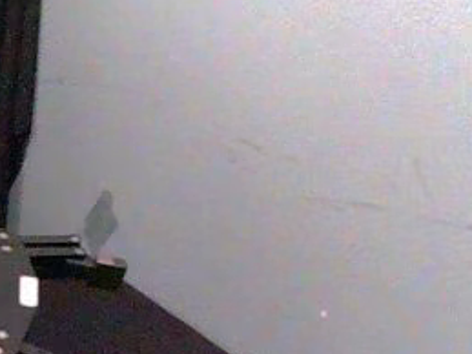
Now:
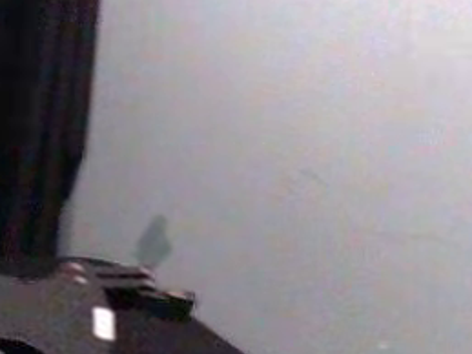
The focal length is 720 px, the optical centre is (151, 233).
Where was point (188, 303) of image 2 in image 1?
[118, 271]
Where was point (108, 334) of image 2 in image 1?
[33, 302]
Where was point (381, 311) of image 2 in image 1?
[321, 279]
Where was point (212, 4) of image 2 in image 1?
out of view
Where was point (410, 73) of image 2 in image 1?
[345, 42]
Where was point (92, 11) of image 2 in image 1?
out of view
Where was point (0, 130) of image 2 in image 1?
out of view
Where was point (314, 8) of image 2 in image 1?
out of view
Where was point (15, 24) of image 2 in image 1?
out of view
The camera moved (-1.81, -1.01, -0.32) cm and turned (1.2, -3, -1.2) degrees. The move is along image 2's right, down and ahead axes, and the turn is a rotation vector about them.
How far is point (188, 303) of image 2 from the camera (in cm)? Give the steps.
Same point in image 1: (118, 271)
Lens distortion: small
Corrected for the turn = (118, 271) rotated by (-1.2, 3, 1.2) degrees = (155, 286)
Parallax in x = 155 − 188 = -33 px
Pixels from centre = 155 − 151 = 4 px
Depth = (focal length × move right − pixels from centre × move ahead) / parallax = (720 × (-1.81) − 4 × (-0.32)) / (-33) = (-1303.2 − (-1.28)) / (-33) = -1301.92 / (-33) = 39.5 cm
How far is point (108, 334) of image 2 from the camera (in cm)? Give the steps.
Same point in image 1: (33, 302)
Lens distortion: small
Corrected for the turn = (33, 302) rotated by (-1.2, 3, 1.2) degrees = (70, 315)
Parallax in x = 70 − 108 = -38 px
Pixels from centre = 70 − 151 = -81 px
Depth = (focal length × move right − pixels from centre × move ahead) / parallax = (720 × (-1.81) − (-81) × (-0.32)) / (-38) = (-1303.2 − 25.92) / (-38) = -1329.12 / (-38) = 35.0 cm
